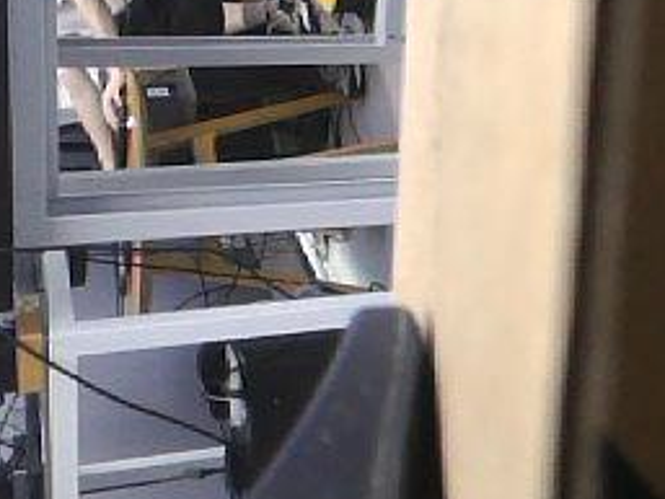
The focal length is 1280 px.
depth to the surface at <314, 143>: 3.5 m
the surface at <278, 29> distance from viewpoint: 3.1 m
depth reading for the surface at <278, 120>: 3.3 m
